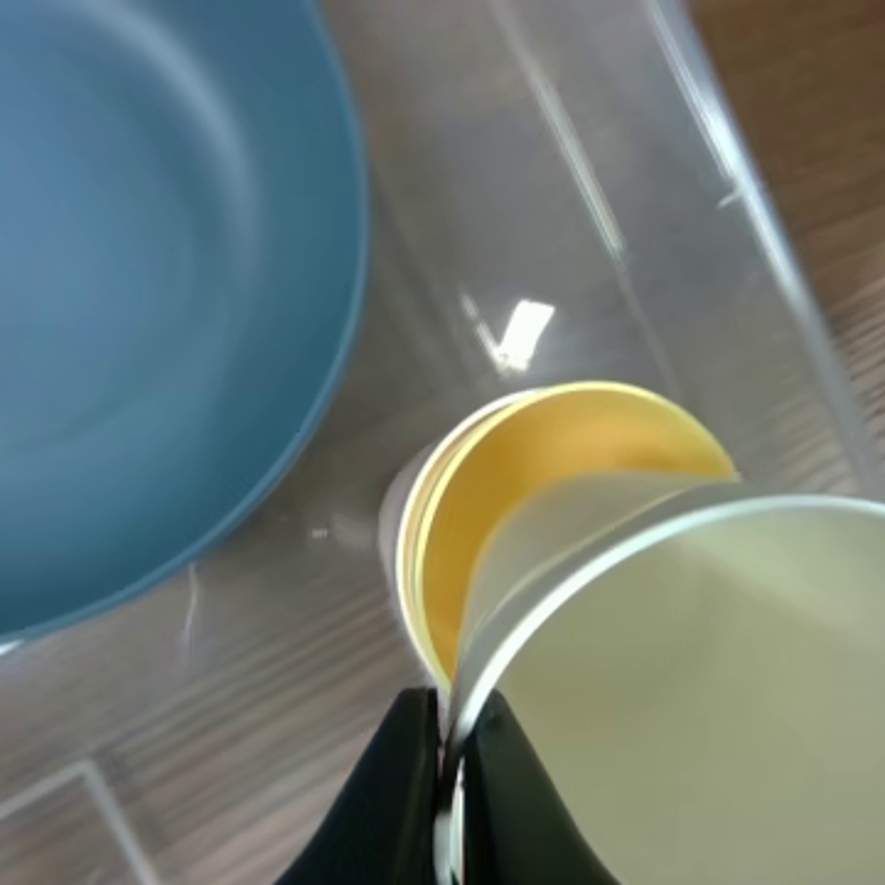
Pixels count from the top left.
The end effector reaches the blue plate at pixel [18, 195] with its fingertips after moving five inches left, one inch up and six inches forward.
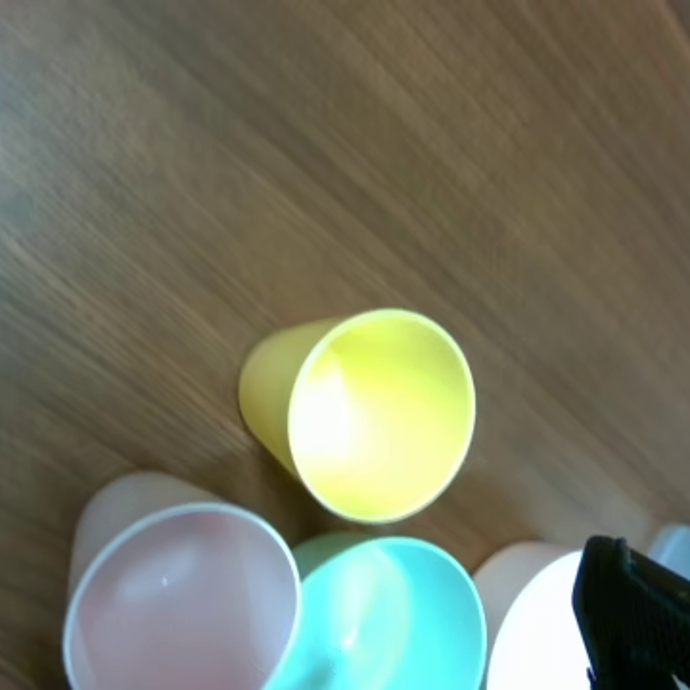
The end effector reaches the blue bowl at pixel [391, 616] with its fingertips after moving two inches right, eight inches down and six inches forward.
